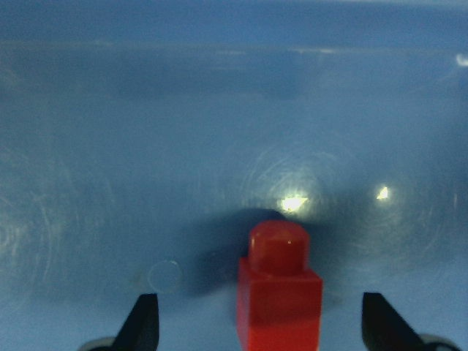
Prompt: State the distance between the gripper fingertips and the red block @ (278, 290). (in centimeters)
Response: 2 centimeters.

